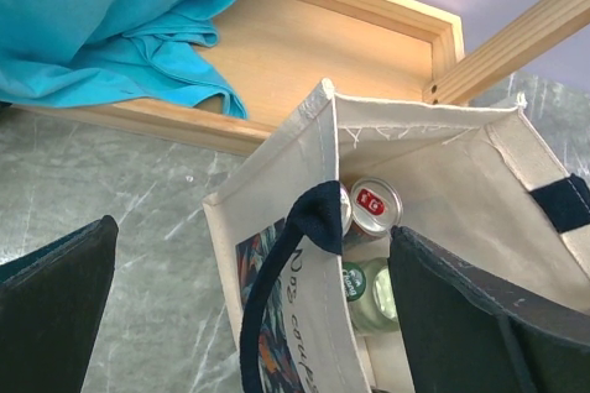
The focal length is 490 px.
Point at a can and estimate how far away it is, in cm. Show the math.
Position in the image: (375, 203)
Opposite edges: (371, 240), (378, 178)
Apparent size = √((378 - 371)² + (240 - 178)²) = 62 px
Actual size ≈ 5.4 cm
Depth = focal length × actual size / apparent size = 490 × 5.4 / 62 = 42.7 cm
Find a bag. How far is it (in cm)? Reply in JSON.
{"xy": [483, 185], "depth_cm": 34.8}
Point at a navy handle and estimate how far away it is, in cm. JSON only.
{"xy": [314, 216], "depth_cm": 24.6}
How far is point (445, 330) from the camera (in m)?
0.100
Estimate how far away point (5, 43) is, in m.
0.378
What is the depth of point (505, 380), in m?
0.074
